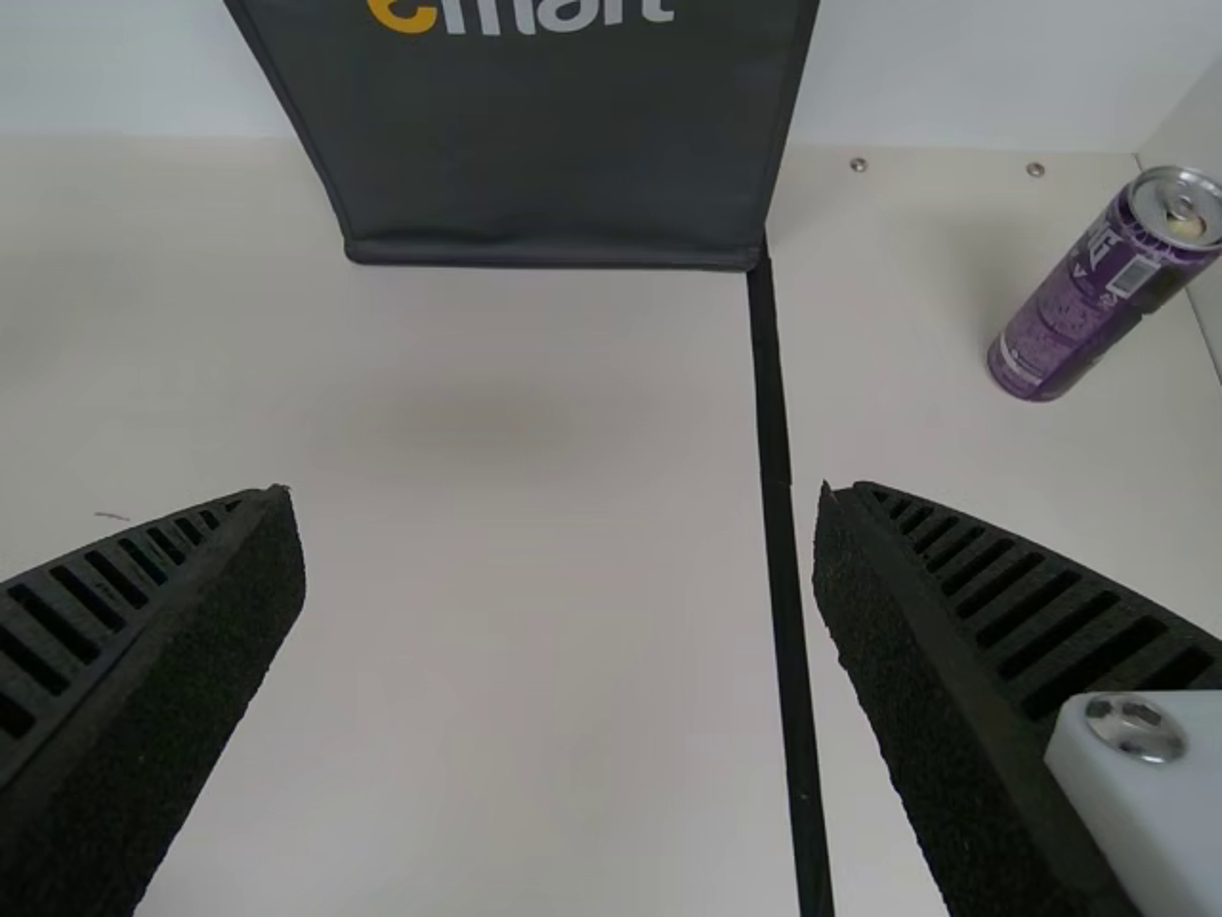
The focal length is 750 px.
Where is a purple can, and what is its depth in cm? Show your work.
Position in the image: (1089, 308)
Edge pixels: (1073, 247), (1142, 315)
Size in the image = √((1142 - 1073)² + (315 - 247)²) = 97 px
True size ≈ 5.2 cm
Depth = focal length · true size / size in the image = 750 · 5.2 / 97 = 40.2 cm
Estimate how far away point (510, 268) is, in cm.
53.1
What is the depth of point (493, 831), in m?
0.385
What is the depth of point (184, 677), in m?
0.080
